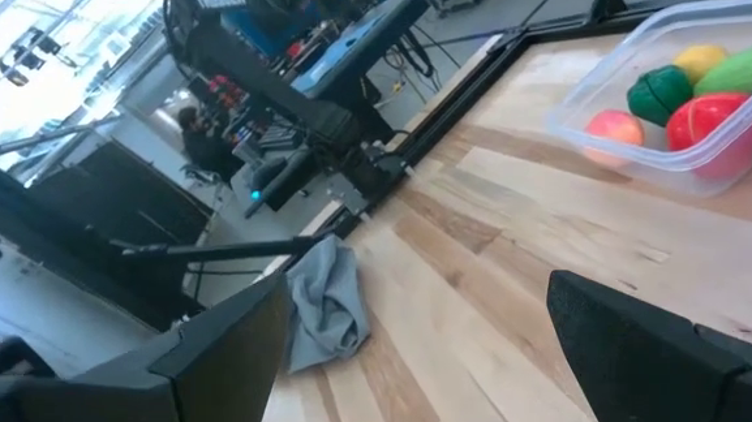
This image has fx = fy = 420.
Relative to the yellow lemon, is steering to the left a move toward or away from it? Away from
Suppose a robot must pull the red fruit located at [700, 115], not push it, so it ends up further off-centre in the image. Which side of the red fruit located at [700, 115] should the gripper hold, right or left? Right
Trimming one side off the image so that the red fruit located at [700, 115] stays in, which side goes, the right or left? Left
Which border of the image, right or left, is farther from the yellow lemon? Left
